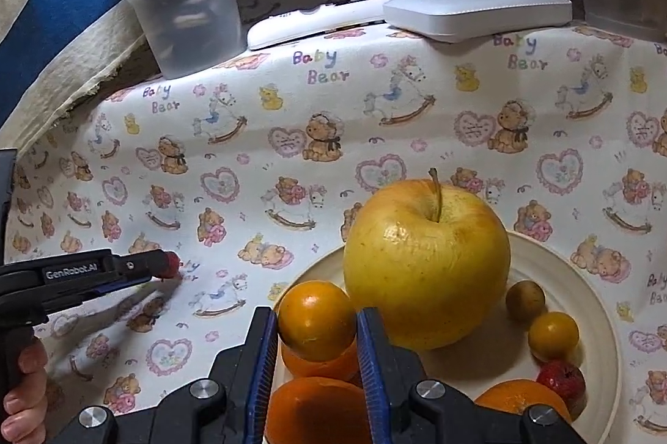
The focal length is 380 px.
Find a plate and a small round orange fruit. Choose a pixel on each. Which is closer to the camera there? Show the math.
Plate: at (491, 356), depth ≈ 17.9 cm
Small round orange fruit: at (318, 320), depth ≈ 11.2 cm
Comparison: 11.2 < 17.9
Closer: small round orange fruit
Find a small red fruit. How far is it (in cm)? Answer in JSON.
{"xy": [559, 375], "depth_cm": 13.8}
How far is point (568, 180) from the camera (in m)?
0.22
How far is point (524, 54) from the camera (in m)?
0.19
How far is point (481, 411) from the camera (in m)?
0.07
